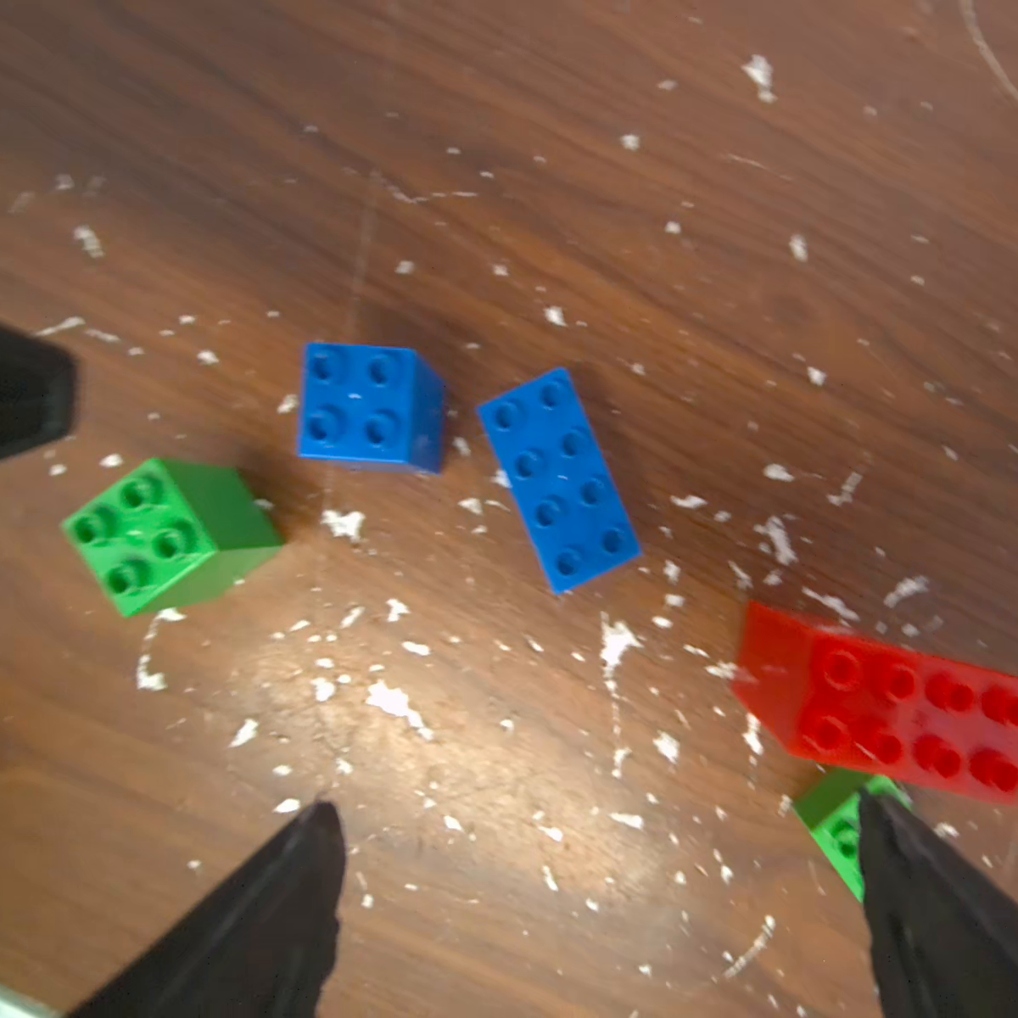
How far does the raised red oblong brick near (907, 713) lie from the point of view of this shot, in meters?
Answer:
Around 0.149 m.
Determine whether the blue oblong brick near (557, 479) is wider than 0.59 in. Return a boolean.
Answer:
true
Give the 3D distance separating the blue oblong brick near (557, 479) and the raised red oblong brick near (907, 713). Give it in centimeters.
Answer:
Somewhere around 11.6 cm.
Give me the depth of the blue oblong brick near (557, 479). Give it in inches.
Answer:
7.4 in, roughly.
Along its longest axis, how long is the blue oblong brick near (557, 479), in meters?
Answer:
I make the blue oblong brick near (557, 479) about 0.064 m.
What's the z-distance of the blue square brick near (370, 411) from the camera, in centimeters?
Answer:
Close to 16.8 cm.
